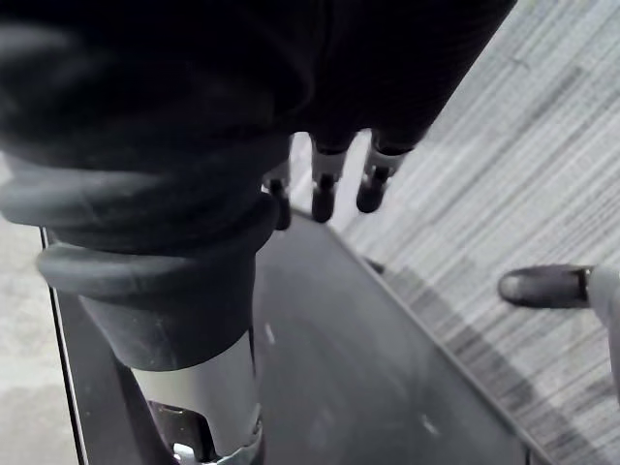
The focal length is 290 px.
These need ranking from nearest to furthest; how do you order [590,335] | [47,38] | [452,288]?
[47,38] < [590,335] < [452,288]

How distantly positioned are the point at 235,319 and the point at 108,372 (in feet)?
0.30

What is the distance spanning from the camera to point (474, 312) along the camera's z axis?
21.39 inches

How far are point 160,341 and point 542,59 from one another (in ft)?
2.33

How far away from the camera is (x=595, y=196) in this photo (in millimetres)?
455

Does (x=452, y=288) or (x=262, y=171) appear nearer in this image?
(x=262, y=171)

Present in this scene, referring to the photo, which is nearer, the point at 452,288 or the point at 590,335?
the point at 590,335

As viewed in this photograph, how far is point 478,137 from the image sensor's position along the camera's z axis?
1.839ft

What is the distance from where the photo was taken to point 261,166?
2.43 inches

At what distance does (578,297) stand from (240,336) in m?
0.57

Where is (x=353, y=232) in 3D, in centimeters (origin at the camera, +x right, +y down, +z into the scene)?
(12.3, -2.5, 71.9)

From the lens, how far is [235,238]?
65 mm

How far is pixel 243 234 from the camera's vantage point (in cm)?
6.6

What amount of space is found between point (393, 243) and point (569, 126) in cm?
34.7

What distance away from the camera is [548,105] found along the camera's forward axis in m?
0.50

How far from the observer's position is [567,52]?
1.586 ft

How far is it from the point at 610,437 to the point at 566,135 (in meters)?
0.47

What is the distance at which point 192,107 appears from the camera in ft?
0.15

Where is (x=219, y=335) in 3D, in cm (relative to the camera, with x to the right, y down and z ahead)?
(-2.0, 2.2, 7.0)

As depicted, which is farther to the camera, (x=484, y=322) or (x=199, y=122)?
(x=484, y=322)

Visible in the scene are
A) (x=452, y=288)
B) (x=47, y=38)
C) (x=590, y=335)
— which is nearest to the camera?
(x=47, y=38)

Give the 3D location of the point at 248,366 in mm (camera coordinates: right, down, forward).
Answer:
(-16, 36, 85)

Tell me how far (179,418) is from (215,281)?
4.4 centimetres
